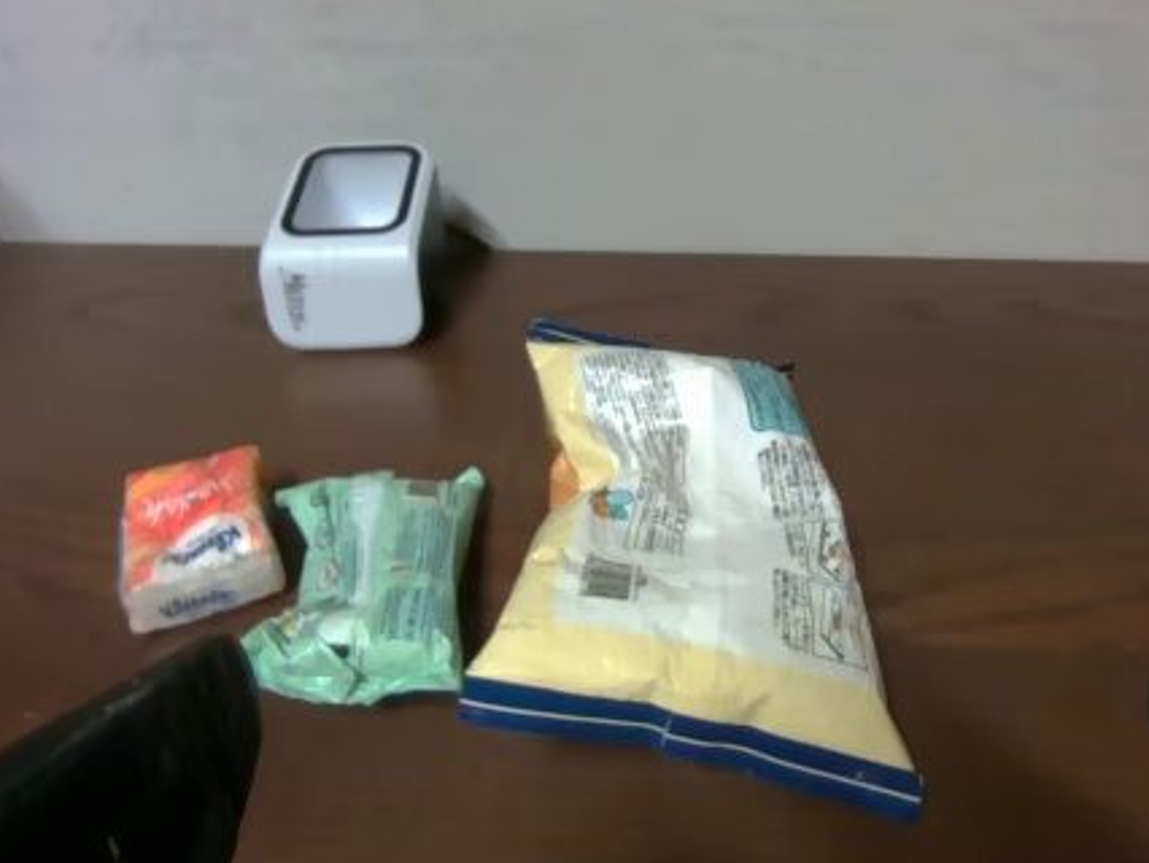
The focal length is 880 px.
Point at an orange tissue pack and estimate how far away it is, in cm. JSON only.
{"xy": [198, 556], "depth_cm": 31.6}
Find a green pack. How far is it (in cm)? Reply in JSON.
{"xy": [360, 645], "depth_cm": 27.6}
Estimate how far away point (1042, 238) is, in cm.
59.0
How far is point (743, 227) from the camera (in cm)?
60.5
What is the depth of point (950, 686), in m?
0.294
